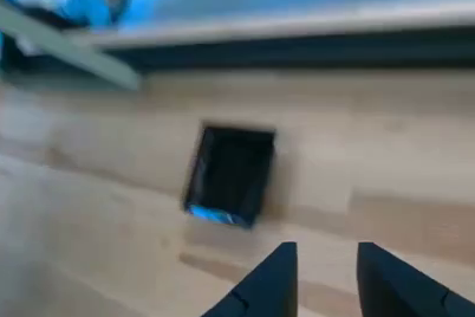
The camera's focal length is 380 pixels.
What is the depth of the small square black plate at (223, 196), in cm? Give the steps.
Physical span ≈ 6.2 cm
Edge pixels: (217, 222), (241, 129)
Span in pixels = √((241 − 217)² + (222 − 129)²) = 96 px
Depth = focal length × physical span ÷ span in pixels = 380 × 6.2 ÷ 96 = 24.5 cm
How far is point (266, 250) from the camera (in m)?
0.23
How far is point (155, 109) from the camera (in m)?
0.31
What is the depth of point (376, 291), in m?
0.09
